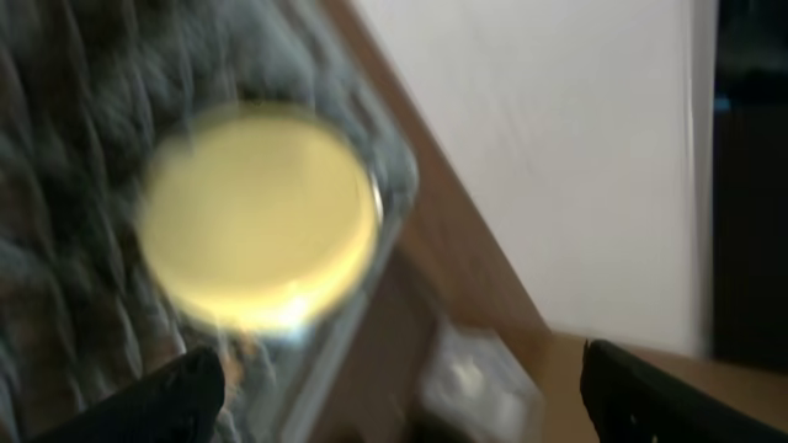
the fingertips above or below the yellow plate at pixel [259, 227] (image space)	below
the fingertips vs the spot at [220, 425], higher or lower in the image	higher
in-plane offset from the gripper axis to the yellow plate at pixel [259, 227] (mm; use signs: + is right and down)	[-102, 61]
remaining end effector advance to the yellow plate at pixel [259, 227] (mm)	192
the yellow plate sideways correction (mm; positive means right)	-102
